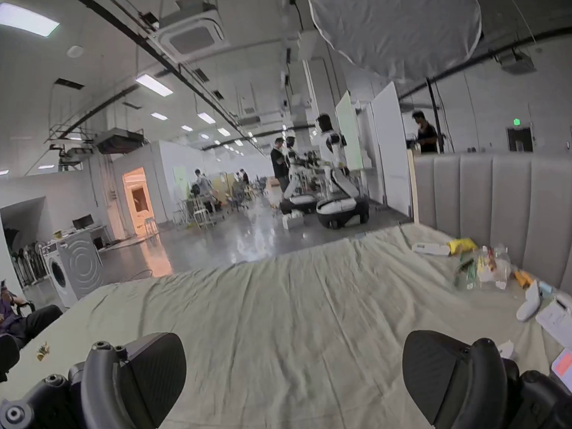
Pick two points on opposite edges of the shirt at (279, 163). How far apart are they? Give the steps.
Real size ≈ 61.9 cm
Edge pixels: (276, 149), (282, 177)
Size in pixels = √((282 - 276)² + (177 - 149)²) = 29 px
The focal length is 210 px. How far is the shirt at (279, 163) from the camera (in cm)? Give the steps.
Distance = focal length · real size / size in pixels = 210 · 61.9 / 29 = 448.2 cm
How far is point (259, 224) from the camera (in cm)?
425.0
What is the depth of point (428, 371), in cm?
7.2
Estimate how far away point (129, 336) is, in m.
0.50
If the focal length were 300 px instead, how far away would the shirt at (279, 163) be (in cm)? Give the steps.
Distance = focal length · real size / size in pixels = 300 · 61.9 / 29 = 640.3 cm
